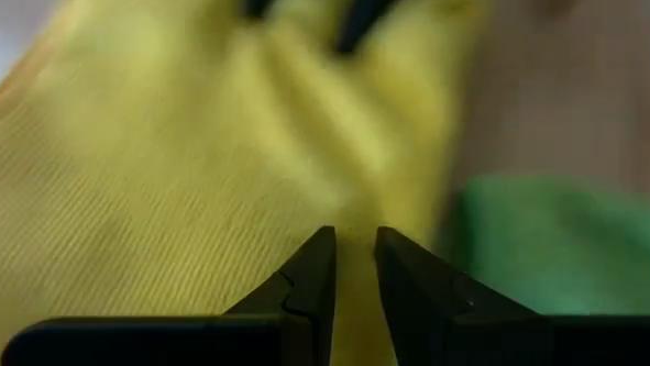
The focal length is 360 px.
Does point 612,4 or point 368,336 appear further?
point 612,4

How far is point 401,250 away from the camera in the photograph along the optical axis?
87mm

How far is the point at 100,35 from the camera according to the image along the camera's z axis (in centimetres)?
13.6

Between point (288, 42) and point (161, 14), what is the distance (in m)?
0.05

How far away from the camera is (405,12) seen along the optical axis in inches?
4.99

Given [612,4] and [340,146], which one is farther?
[612,4]

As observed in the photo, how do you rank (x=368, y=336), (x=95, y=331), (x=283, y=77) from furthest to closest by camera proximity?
1. (x=283, y=77)
2. (x=368, y=336)
3. (x=95, y=331)

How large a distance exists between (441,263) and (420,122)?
0.05 metres

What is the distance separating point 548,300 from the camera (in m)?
0.10

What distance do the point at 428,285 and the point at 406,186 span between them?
0.04 meters

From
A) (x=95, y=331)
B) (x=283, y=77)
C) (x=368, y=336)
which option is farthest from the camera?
(x=283, y=77)

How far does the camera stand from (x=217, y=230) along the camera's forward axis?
10.9 cm

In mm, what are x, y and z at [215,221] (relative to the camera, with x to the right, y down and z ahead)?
(-34, 12, 110)

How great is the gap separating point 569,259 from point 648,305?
0.02 m

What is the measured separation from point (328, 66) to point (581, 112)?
92 millimetres

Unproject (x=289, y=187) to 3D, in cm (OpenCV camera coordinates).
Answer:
(-1.1, 0.1, 11.2)

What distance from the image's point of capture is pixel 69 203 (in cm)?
11.6

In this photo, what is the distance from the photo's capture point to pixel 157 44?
0.425ft

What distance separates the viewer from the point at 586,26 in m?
0.13

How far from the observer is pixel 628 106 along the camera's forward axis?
12.6 centimetres

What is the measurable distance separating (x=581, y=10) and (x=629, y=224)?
0.08m

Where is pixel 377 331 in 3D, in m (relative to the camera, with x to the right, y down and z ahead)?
(0.015, 0.042, 0.101)

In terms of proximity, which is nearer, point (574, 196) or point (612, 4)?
point (574, 196)
